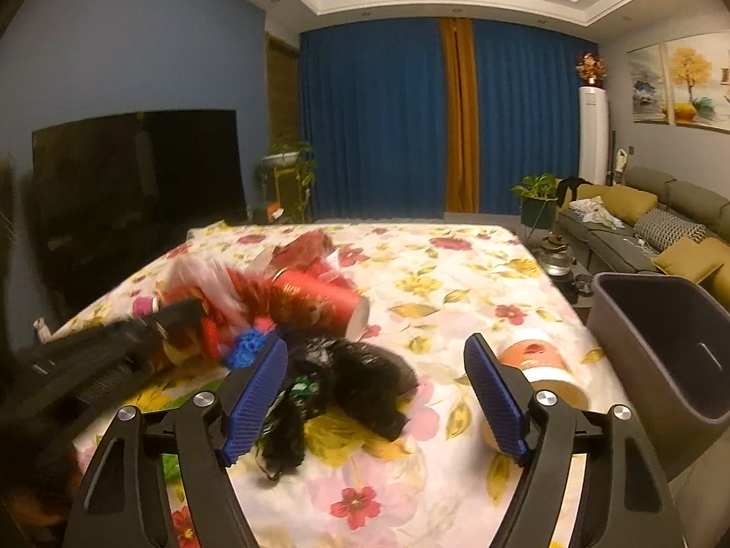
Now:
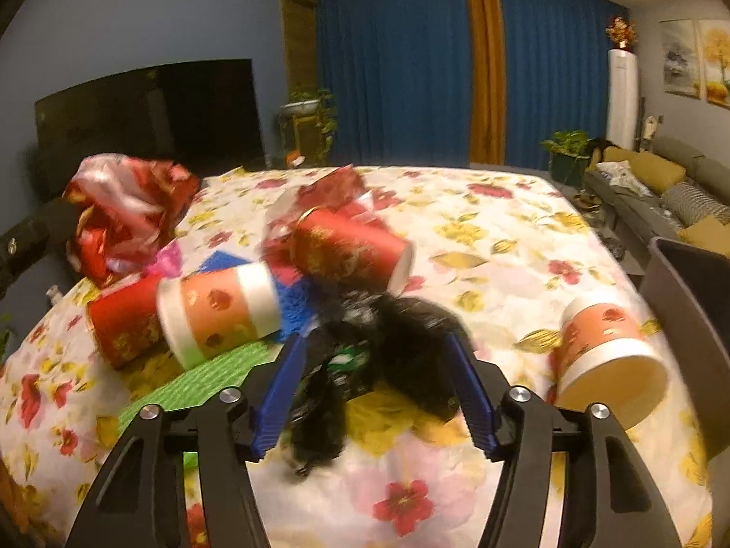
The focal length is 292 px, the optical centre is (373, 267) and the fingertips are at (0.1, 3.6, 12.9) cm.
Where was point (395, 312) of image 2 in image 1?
[345, 353]
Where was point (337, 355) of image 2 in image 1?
[296, 383]
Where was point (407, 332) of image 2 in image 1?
[354, 368]
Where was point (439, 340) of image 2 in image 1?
[380, 374]
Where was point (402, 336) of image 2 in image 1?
[353, 372]
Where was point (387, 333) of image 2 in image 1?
[341, 370]
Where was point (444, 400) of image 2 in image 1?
[389, 424]
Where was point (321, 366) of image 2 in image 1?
[285, 392]
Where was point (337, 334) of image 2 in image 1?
[302, 370]
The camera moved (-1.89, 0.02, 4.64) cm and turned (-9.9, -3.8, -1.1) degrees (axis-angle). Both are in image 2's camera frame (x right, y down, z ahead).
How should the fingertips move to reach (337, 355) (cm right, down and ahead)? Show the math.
Match in image 1: (296, 383)
Lens distortion: too large to triangulate
Depth by eye: about 13.4 cm
Right of the camera: about -1.7 cm
Down from the camera: about 4.2 cm
Offset = (right, down, depth) - fingertips = (-1.7, 4.2, 13.4) - (0.1, 3.6, 12.9) = (-1.8, 0.6, 0.5) cm
Between the fingers? yes
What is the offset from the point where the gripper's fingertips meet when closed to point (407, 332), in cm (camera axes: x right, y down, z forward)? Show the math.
Match in image 1: (354, 368)
Lens distortion: small
With the camera's turn undone = (354, 368) rotated by (9.9, 3.8, 1.1) degrees = (372, 314)
Parallax in x = 372 - 407 = -35 px
Pixels from centre = 372 - 373 = -1 px
Depth = (focal length * move right - pixels from centre * move ahead) / parallax = (292 * (-1.89) - (-1) * 4.64) / (-35) = (-551.88 - (-4.64)) / (-35) = -547.24 / (-35) = 15.6 cm
Right of the camera = (x - centre x) * depth / focal length = (407 - 373) * 15.6 / 292 = 1.8 cm
Down from the camera = (y - centre y) * depth / focal length = (332 - 267) * 15.6 / 292 = 3.5 cm
Offset = (right, down, depth) - fingertips = (1.8, 3.5, 15.6) - (0.1, 3.6, 12.9) = (1.7, -0.1, 2.7) cm
Between the fingers? no
